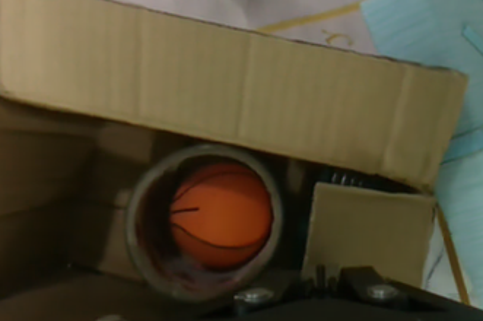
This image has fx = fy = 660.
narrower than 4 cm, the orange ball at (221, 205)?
Nope
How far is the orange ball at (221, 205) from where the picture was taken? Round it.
37 cm
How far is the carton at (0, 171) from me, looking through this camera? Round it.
31 cm
